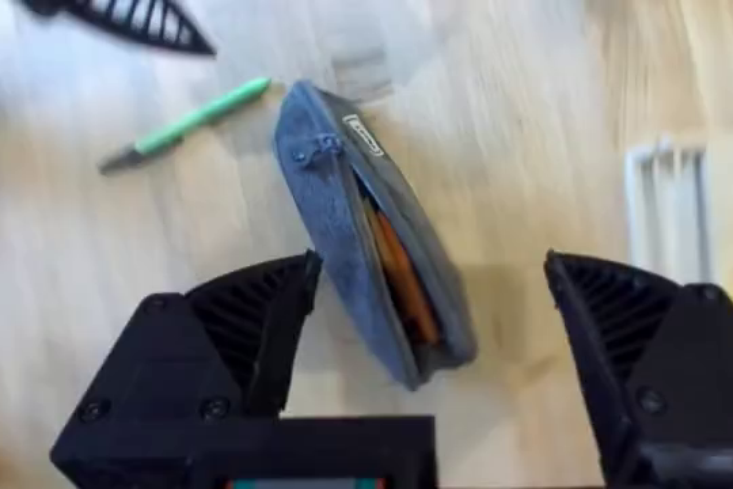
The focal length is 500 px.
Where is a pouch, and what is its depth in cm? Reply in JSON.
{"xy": [373, 258], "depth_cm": 33.5}
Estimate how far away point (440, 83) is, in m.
0.428
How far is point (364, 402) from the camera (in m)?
0.403
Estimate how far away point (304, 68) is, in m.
0.415
